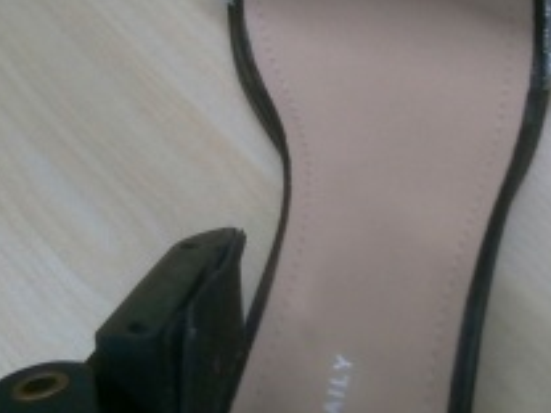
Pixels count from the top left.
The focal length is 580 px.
depth at the spot at pixel (419, 128) - 13.9 centimetres
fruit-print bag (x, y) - Fruit-print bag not visible
depth of the sole at (411, 332) - 12.2 centimetres
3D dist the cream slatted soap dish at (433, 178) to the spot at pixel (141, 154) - No cream slatted soap dish in view
pixel of the beige insole - (393, 149)
